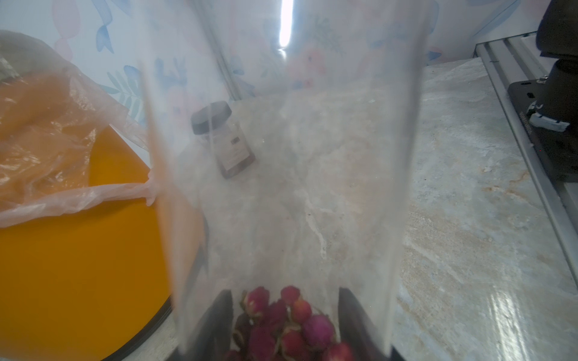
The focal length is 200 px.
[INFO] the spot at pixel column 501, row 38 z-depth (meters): 0.433
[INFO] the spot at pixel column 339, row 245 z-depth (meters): 0.227
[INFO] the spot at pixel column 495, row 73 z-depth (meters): 0.363
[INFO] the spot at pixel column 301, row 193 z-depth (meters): 0.302
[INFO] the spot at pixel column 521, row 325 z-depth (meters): 0.151
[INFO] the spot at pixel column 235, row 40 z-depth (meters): 0.536
